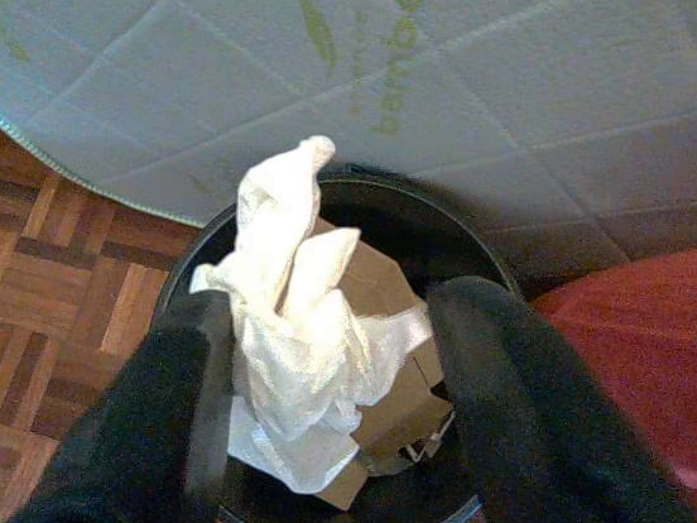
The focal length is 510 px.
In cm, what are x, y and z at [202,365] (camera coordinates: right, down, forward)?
(-2.1, 1.5, 7.1)

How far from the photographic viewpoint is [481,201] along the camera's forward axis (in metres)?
0.351

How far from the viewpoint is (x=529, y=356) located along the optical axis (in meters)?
0.070

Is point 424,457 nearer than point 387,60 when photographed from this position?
No

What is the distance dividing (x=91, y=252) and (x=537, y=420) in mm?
672

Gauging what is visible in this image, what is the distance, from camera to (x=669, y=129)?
0.237m

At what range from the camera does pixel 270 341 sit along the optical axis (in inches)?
3.69

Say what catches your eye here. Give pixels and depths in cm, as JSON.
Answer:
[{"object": "crumpled white tissue", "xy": [296, 350], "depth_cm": 9.7}]

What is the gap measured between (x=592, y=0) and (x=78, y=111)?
330mm

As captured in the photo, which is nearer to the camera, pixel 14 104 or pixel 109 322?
pixel 14 104

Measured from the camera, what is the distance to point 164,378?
0.218ft

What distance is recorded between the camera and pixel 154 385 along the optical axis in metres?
0.065

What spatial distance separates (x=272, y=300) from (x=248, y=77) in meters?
0.216

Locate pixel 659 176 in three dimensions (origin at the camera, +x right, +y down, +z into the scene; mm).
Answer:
(163, -45, 272)

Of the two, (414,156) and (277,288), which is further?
(414,156)

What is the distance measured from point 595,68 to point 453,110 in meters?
0.069

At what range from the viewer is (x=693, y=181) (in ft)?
0.877

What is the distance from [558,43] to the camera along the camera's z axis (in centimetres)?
20.7
